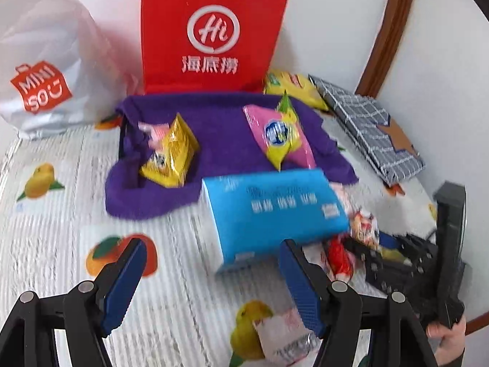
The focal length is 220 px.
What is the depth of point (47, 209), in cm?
23.3
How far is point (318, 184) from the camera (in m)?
0.237
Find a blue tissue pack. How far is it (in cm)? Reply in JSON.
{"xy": [249, 212], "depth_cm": 20.3}
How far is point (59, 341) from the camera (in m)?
0.144
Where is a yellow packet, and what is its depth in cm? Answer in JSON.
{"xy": [166, 167], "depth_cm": 26.4}
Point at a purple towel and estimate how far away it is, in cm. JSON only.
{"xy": [215, 116], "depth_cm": 38.3}
